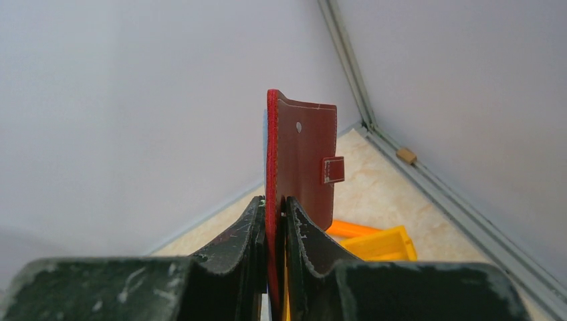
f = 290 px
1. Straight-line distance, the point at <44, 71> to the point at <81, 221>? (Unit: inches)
Estimated: 16.5 inches.
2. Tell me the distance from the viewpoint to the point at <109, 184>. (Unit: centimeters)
The point at <109, 184> sits about 76.0 centimeters away.
